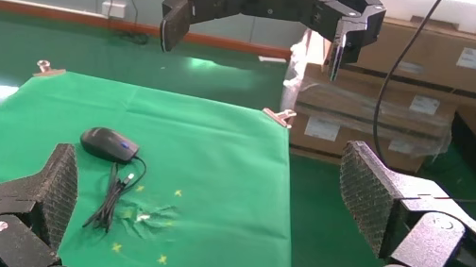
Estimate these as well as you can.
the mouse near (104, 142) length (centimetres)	10.2
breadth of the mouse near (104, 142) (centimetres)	5.4
